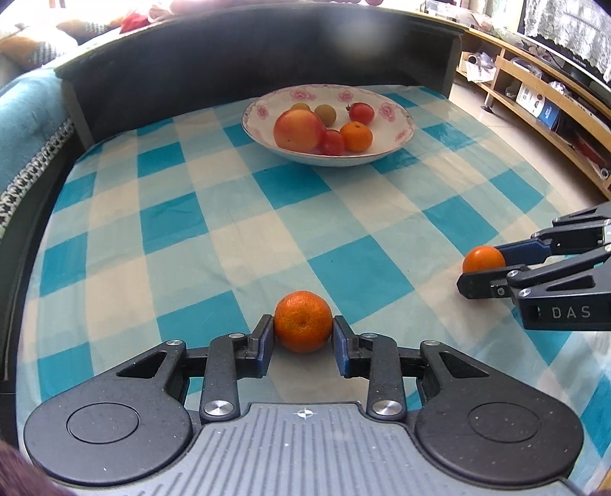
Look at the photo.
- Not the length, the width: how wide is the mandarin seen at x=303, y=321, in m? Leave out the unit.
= 0.029
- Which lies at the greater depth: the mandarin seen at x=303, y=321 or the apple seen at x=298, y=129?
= apple
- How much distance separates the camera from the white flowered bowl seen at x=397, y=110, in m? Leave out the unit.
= 0.284
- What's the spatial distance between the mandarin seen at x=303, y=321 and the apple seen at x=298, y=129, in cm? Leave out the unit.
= 16.0
